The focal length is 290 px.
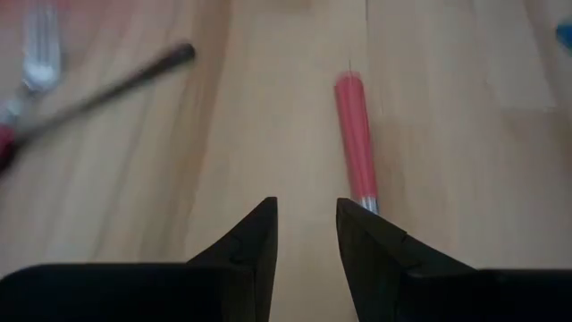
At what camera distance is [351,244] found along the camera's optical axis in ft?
0.292

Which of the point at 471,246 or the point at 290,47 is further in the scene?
the point at 290,47

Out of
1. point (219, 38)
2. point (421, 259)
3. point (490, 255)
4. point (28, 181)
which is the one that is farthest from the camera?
point (219, 38)

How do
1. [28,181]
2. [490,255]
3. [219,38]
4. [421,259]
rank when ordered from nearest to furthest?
[421,259]
[490,255]
[28,181]
[219,38]

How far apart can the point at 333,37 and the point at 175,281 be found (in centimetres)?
23.5

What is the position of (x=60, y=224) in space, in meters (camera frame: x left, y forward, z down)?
(0.141, 0.177, 0.037)

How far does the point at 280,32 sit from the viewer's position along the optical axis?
23.5 centimetres

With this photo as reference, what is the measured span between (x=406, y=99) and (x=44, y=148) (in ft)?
0.841

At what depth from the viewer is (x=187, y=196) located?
183mm

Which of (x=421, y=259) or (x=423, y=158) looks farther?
(x=423, y=158)

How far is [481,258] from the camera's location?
0.546ft

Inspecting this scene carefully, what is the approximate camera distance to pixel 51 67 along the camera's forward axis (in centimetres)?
22.4

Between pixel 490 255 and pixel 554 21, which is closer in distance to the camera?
pixel 490 255

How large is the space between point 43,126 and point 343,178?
21.4cm

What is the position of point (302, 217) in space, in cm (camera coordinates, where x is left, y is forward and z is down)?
(-0.9, 17.7, 3.3)

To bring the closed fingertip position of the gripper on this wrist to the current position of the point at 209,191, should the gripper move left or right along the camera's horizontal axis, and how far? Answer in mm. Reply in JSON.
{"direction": "left", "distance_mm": 60}

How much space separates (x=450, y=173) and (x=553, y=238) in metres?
0.067

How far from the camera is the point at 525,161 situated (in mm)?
190

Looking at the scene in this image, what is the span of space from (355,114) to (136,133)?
0.501ft

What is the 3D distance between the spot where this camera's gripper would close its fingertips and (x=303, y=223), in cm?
6.8

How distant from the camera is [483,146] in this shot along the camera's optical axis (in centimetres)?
19.4

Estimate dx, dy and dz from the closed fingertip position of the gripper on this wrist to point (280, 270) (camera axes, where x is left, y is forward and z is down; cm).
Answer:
(1.5, 5.5, 4.2)

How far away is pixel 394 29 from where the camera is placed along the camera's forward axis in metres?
0.236

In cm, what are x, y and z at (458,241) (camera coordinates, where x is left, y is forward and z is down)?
(-10.1, 17.0, 4.6)

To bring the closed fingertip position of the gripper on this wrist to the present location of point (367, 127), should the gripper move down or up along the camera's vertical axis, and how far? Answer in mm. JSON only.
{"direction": "up", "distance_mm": 44}

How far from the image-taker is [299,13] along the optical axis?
0.243 m

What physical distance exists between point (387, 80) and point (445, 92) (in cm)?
4.3
